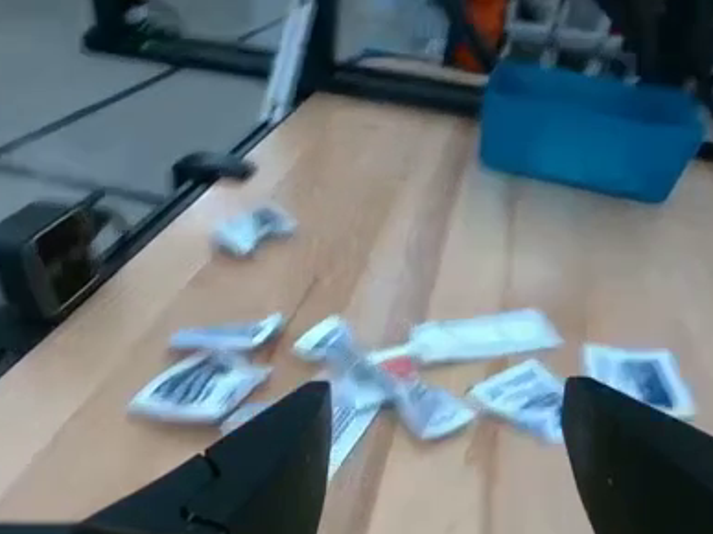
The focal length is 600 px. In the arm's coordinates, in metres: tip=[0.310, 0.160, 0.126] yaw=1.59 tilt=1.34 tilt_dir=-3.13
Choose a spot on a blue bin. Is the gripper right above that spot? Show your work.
Blue bin: pixel (596, 133)
Where the gripper would land: below the picture
Error right in the picture ≈ 0.163 m
Error up in the picture ≈ 0.405 m
Picture right, in the arm's axes = (cos(yaw), sin(yaw)) = (cos(1.59), sin(1.59)) = (-0.019, 1.000)
Picture up, in the arm's axes = (-sin(yaw), cos(yaw)) = (-1.000, -0.019)
Move = error right × picture right + error up × picture up = 0.163 × (-0.019, 1.000) + 0.405 × (-1.000, -0.019) = (-0.408, 0.155) m
New position = tip + move = (0.310, 0.160) + (-0.408, 0.155) = (-0.098, 0.315) m
Length of the move = √((-0.408)² + 0.155²) = 0.436 m
Lined up (within 0.02 m)? 0.436 ≥ 0.02, so no
